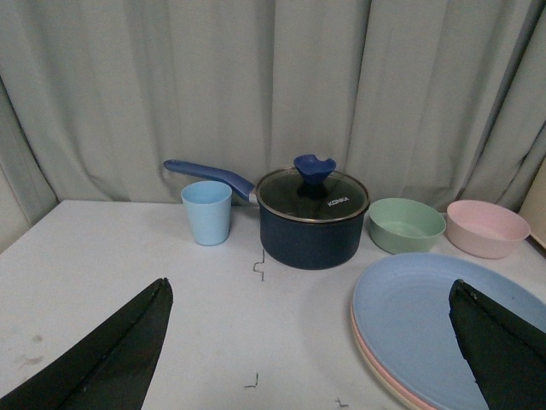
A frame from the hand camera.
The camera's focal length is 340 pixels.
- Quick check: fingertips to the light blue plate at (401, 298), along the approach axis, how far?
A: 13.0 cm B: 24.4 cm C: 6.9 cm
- B: 24.4 cm
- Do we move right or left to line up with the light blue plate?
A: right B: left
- A: right
